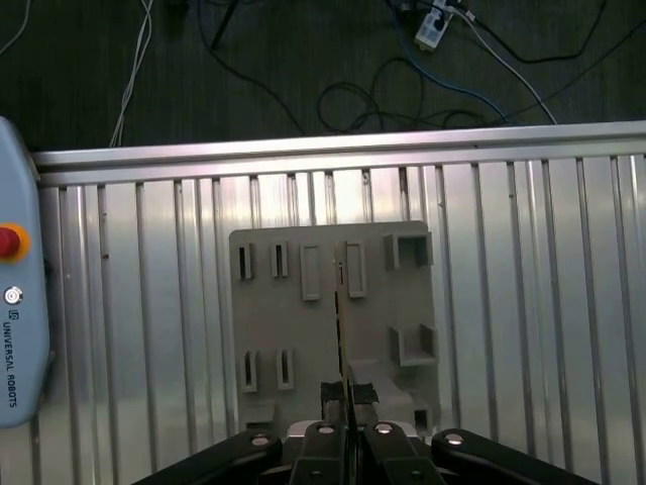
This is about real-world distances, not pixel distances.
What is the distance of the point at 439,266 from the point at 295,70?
3.482ft

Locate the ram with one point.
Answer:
(341, 313)

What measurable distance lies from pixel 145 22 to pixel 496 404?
144.6 cm

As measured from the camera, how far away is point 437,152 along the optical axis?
431 millimetres

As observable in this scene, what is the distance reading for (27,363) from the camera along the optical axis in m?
0.370

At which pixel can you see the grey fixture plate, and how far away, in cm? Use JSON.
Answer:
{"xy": [373, 324], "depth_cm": 41.5}

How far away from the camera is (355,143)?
1.401ft

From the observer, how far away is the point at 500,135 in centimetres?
43.3

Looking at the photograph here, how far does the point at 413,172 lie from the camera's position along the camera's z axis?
16.93 inches

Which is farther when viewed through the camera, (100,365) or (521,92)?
(521,92)

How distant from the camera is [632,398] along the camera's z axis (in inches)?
16.99

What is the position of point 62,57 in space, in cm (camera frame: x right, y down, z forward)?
(-83.1, -61.3, 126.7)

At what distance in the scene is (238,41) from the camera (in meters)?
1.280

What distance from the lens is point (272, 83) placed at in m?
1.278

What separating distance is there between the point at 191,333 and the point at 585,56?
1564 mm

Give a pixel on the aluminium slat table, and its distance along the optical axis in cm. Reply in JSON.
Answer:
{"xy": [524, 302], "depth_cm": 43.0}

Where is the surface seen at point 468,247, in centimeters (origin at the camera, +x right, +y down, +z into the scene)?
(15.9, -0.1, 43.0)

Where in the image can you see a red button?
(9, 239)

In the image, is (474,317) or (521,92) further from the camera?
(521,92)

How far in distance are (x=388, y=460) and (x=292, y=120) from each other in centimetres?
127.2

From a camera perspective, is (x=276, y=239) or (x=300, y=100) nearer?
(x=276, y=239)
